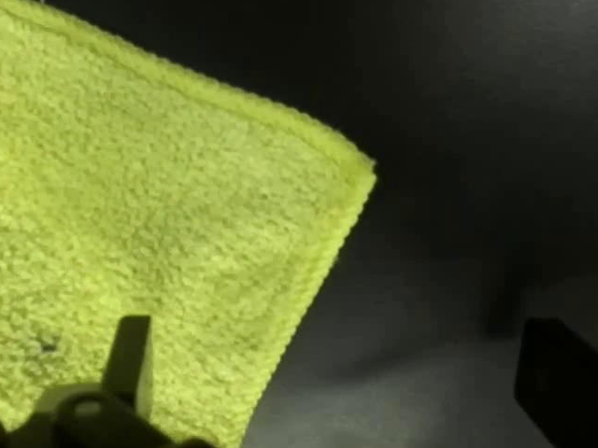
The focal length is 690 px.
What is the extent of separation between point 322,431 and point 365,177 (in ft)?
0.230

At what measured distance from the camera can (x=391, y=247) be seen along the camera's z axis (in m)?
0.178

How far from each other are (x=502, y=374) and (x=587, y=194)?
0.050 m

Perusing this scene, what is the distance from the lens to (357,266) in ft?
0.584

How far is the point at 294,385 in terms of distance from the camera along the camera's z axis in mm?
184

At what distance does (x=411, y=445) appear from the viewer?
18.9 cm

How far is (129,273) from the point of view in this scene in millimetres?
174

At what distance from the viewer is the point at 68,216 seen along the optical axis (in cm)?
17.0

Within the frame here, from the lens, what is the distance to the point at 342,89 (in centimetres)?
16.9

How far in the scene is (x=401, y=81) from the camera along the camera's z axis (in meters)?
0.169

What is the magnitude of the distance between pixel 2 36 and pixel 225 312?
88mm

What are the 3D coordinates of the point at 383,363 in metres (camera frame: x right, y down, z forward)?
(0.022, 0.037, 0.184)

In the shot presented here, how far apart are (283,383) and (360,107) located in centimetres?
7.5

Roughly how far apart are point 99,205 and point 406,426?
0.101 meters

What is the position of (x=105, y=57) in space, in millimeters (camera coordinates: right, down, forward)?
(-47, -41, 163)

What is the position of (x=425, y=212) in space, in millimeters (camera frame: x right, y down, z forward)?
(31, -3, 176)

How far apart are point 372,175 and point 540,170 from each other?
0.131 ft

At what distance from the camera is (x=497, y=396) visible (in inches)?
7.38
